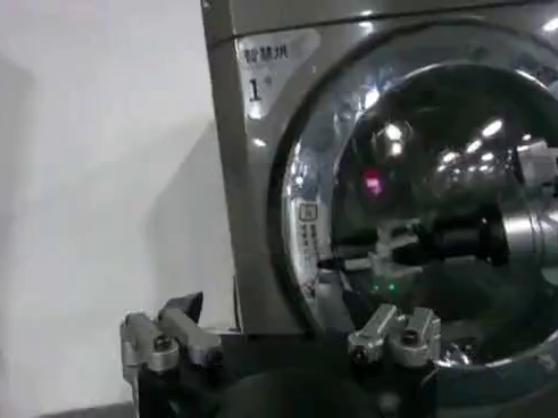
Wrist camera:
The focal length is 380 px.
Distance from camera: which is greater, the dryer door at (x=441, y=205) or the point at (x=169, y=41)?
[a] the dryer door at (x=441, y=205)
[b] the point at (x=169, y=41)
[b]
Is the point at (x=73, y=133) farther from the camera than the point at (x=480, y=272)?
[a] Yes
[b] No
[a]
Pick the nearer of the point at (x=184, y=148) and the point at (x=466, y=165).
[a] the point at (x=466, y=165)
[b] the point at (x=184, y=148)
[a]
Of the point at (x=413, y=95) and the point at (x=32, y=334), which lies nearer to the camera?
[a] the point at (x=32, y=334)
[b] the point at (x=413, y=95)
[b]
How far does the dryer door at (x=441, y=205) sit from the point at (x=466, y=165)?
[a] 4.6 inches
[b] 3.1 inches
[b]
